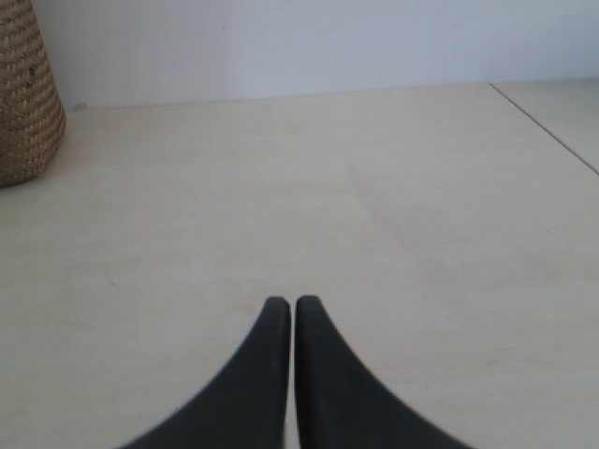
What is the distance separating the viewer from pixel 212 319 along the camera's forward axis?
339mm

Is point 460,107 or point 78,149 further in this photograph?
point 460,107

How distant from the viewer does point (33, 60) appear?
18.76 inches

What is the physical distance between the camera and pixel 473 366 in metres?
0.30

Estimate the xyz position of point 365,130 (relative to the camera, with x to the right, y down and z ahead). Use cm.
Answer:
(8.4, -9.1, 57.4)

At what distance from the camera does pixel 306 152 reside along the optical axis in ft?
1.75

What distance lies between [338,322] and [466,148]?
0.29 m

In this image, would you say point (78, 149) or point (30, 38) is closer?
point (30, 38)

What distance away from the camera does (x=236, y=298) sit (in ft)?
1.16

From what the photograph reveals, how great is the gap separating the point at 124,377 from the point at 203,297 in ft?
0.26

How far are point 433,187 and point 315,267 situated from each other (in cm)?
16.7

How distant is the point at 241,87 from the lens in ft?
2.13

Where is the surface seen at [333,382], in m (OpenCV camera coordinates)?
(0.006, 0.030, 0.077)

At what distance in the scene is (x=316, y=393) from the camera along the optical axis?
0.243 feet

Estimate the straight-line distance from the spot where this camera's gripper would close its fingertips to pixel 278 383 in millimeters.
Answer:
44

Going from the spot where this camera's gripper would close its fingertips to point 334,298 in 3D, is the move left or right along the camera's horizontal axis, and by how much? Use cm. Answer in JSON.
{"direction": "right", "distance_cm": 2.9}

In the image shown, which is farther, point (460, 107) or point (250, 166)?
point (460, 107)

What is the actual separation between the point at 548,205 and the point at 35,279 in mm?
457

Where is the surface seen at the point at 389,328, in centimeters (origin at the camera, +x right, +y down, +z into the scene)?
(6.5, 8.9, 32.7)

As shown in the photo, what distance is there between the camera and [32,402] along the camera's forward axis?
0.29m

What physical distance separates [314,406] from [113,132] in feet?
1.90

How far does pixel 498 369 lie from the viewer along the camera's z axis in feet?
0.98

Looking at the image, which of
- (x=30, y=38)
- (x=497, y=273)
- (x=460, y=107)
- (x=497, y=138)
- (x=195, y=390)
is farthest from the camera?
(x=460, y=107)

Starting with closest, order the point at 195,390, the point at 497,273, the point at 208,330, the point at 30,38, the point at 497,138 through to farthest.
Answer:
the point at 195,390, the point at 208,330, the point at 497,273, the point at 30,38, the point at 497,138

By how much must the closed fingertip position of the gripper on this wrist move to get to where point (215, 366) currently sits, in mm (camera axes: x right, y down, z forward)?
(-54, 76, 187)

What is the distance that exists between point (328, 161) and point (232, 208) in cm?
12.9

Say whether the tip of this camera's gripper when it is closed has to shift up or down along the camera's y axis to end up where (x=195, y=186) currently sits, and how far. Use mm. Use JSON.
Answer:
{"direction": "up", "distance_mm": 50}
